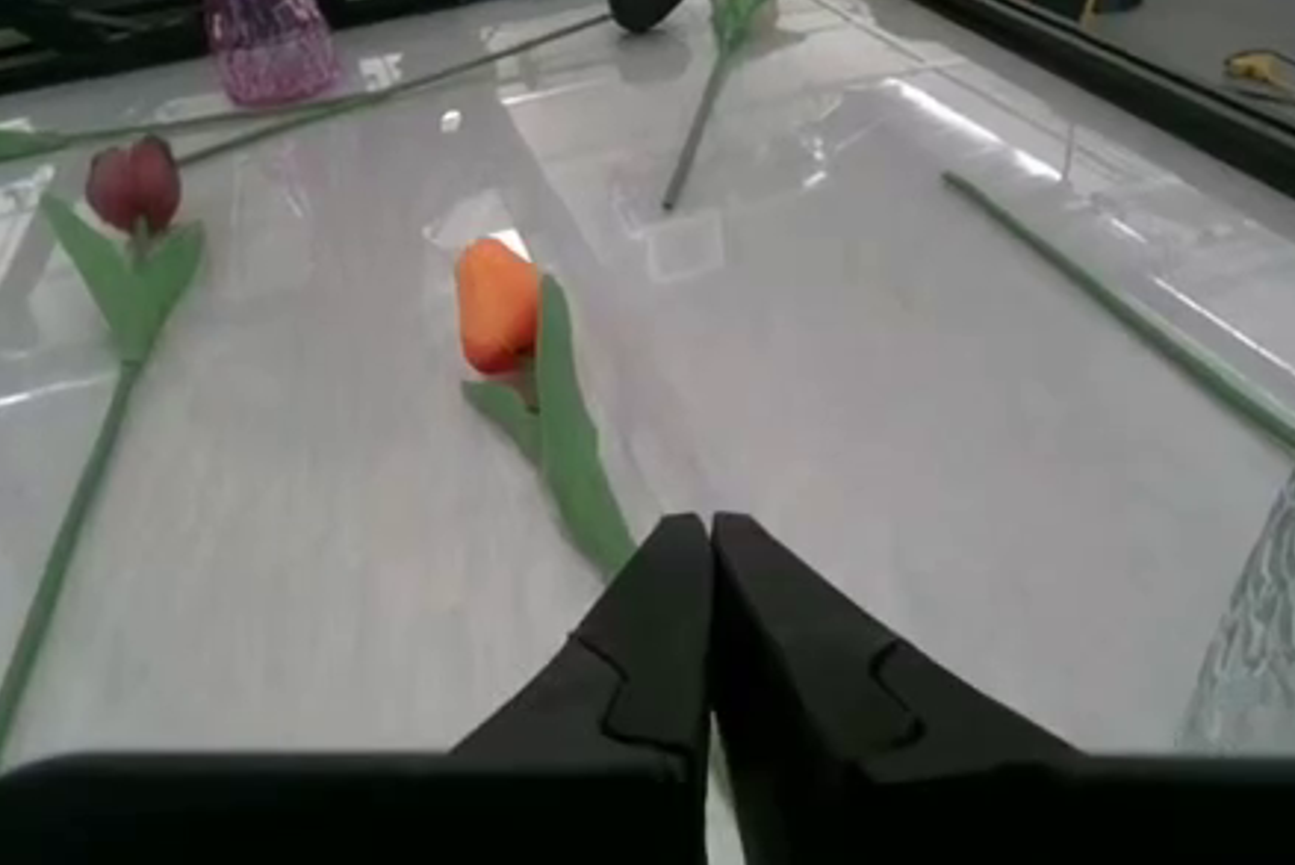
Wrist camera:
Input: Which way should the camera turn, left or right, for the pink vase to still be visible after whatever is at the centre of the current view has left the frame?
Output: Left.
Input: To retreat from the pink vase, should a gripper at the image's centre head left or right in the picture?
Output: Right.
